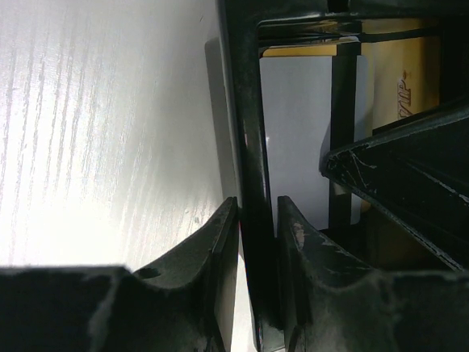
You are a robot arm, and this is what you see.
The arm's lateral step to align the jaws with the black box @ <242, 86> is 0.4 cm left.
